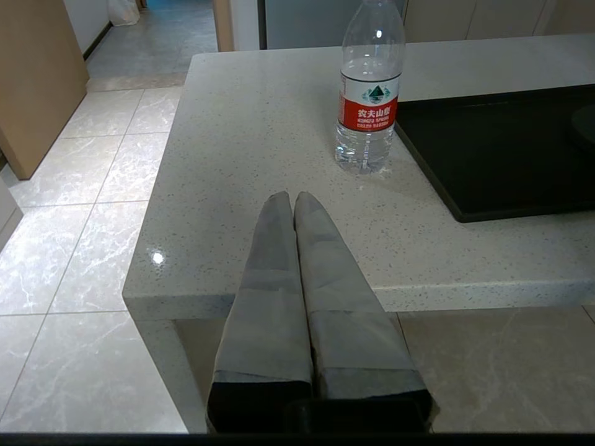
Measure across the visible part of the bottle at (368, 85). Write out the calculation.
True size ~ 6.1 cm
Opposite edges: (341, 84), (398, 88)
Size in the image = sqrt((398 - 341)**2 + (88 - 84)**2) = 57 px
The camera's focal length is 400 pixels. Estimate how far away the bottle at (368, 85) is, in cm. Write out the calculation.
Distance from the camera = focal length * true size / size in the image = 400 * 6.1 / 57 = 42.8 cm
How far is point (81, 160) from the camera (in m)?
2.207
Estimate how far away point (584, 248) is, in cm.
40.0
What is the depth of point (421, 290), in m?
0.381
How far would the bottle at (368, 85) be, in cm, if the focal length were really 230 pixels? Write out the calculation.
Distance from the camera = focal length * true size / size in the image = 230 * 6.1 / 57 = 24.6 cm
